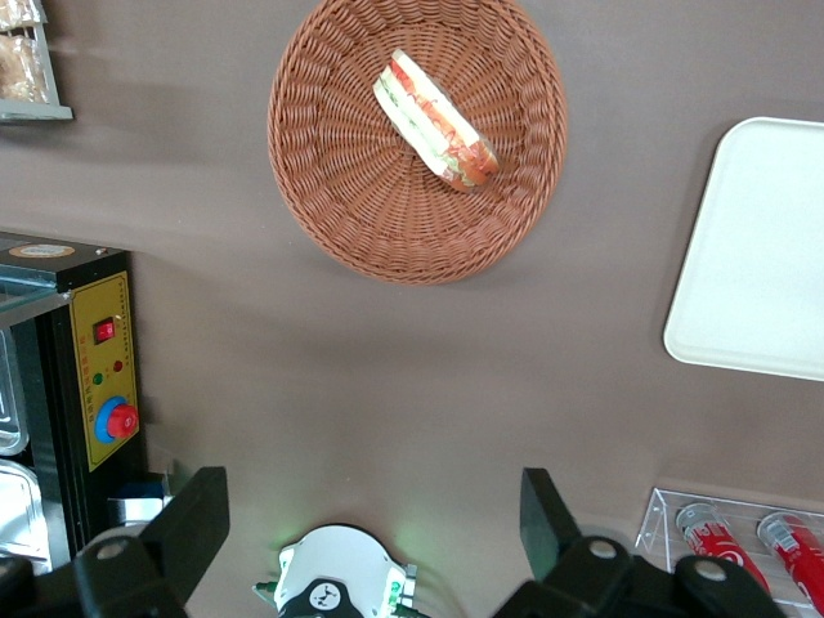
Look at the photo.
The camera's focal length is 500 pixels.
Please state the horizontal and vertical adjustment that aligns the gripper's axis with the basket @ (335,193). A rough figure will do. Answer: 7 centimeters left and 12 centimeters up
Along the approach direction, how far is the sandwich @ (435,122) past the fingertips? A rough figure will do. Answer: 29 centimeters
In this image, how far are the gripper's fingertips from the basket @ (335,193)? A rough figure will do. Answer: 44 centimeters
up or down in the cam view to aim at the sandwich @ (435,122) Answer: Up
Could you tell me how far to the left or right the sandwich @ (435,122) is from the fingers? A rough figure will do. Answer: 3 centimeters right
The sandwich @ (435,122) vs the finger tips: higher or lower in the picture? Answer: Higher
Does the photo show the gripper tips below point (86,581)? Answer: No
